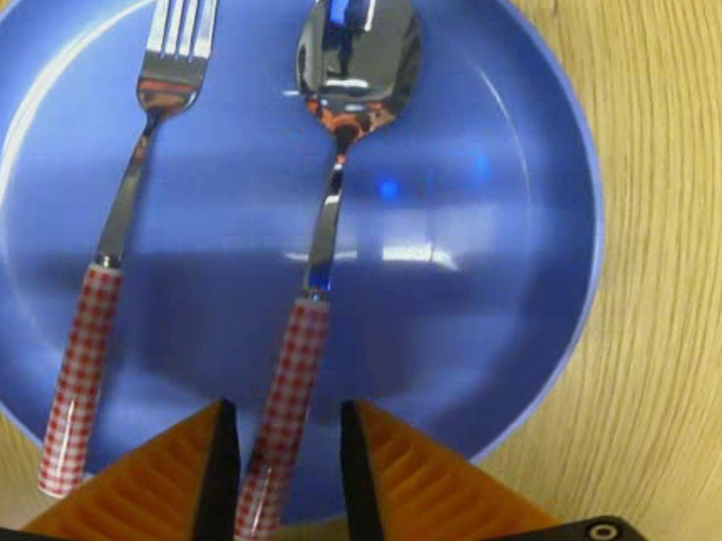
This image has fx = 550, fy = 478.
### What's the distance from my viewpoint to the spot at 10,103?
14.5 centimetres

### If I'm looking through this camera, how far away is the blue plate located at 495,237? If it isn't there, say n/a.
16.4 centimetres

### Where in the image do you see the fork, and how far from the camera (in centimetres)? If it isn't there, say n/a.
94,327, 14.7 centimetres

### How much greater is the camera distance to the spot at 632,374 than to the spoon located at 330,203? If it isn't there, say n/a.
2.6 centimetres

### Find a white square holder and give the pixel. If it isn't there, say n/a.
n/a

